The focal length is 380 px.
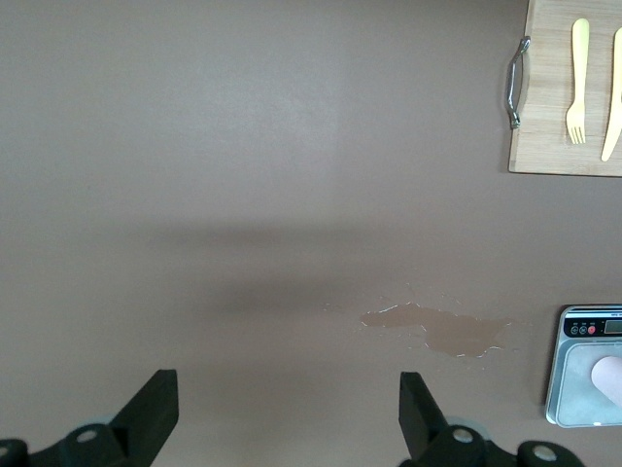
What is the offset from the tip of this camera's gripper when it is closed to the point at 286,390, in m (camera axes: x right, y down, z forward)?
(-0.032, 0.168, 0.403)

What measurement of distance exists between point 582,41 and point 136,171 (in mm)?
614

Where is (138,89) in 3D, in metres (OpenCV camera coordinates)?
(-0.217, -0.184, 0.463)

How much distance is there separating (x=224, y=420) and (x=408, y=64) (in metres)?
0.57

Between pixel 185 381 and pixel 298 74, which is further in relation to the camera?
pixel 185 381

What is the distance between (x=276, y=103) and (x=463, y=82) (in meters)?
0.25

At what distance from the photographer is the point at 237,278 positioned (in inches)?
20.66

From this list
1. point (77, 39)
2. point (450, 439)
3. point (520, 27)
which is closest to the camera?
point (450, 439)

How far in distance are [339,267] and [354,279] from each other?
0.03 metres

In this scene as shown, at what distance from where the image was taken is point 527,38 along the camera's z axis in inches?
19.64

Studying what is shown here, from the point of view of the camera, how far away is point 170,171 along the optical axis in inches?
19.16

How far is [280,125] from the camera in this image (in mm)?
490

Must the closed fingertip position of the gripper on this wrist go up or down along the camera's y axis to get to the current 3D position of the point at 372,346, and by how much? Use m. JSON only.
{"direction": "down", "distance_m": 0.102}

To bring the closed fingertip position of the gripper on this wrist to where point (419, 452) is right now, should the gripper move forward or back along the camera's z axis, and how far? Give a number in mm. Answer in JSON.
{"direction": "back", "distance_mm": 47}

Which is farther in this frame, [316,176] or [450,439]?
[316,176]

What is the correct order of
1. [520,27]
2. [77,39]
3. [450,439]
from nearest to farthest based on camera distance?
[450,439] < [77,39] < [520,27]

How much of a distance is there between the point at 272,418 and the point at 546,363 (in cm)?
45.0

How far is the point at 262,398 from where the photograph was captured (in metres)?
0.56

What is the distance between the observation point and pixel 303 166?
504 mm

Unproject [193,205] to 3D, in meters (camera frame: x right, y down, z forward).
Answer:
(-0.159, -0.042, 0.498)

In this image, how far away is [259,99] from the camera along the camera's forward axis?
481 millimetres

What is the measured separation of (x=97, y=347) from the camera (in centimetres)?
52.2

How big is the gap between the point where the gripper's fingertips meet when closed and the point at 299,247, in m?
0.36

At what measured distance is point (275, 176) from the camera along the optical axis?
50.3cm

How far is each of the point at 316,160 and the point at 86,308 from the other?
372mm

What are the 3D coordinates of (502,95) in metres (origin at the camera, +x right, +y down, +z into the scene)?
(0.260, -0.195, 0.514)

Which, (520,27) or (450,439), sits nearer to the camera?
(450,439)
